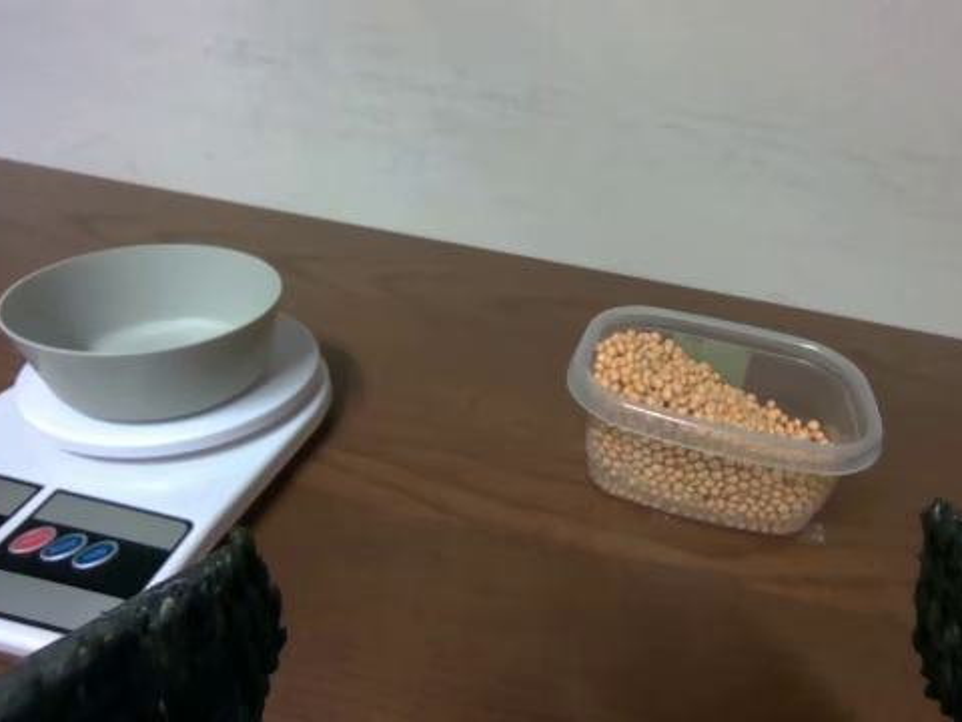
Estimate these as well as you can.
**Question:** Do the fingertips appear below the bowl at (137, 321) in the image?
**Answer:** yes

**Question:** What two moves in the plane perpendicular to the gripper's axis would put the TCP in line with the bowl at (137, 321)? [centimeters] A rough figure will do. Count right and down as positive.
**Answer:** [-25, 6]

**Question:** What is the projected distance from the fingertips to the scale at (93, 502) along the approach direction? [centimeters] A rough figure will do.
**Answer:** 16

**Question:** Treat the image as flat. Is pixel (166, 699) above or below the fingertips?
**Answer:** below

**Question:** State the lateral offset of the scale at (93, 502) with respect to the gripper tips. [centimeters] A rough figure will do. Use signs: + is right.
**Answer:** -21

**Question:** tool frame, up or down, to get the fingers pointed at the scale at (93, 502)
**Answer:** down

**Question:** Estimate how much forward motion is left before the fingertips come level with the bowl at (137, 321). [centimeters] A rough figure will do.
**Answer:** 26

